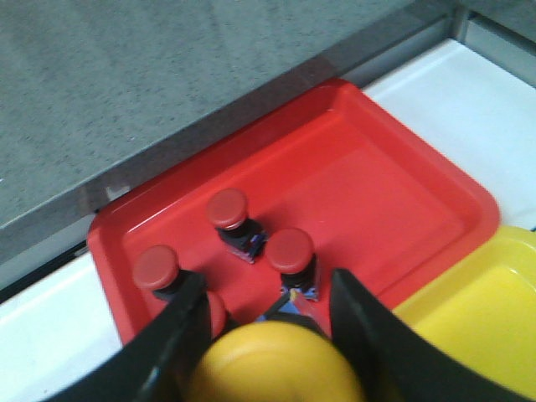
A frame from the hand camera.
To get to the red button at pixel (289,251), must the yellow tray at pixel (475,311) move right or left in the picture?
left
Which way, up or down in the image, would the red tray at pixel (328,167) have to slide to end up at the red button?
down
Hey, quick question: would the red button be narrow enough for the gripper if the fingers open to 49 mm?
Yes
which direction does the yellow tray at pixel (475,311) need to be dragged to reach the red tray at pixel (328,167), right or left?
left
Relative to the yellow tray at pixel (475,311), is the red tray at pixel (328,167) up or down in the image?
up
